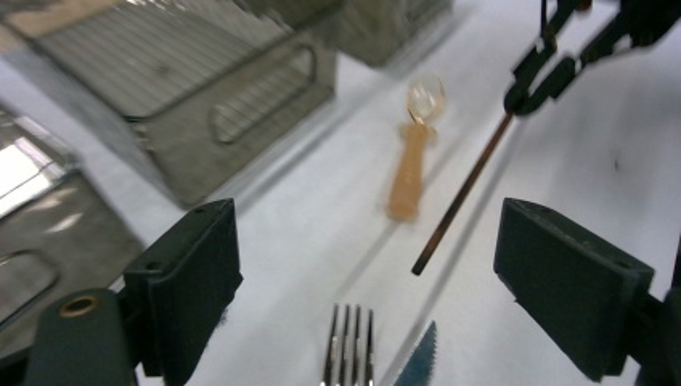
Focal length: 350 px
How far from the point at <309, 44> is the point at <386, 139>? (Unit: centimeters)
It comes to 8.6 cm.
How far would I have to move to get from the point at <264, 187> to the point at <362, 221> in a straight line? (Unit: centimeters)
Around 6.7 cm, point to point.
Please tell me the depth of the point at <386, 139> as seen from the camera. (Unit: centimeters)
25.8 cm from the camera.
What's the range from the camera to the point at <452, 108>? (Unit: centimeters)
I'd say 28.2 cm.
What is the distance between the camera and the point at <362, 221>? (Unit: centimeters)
Roughly 21.7 cm.
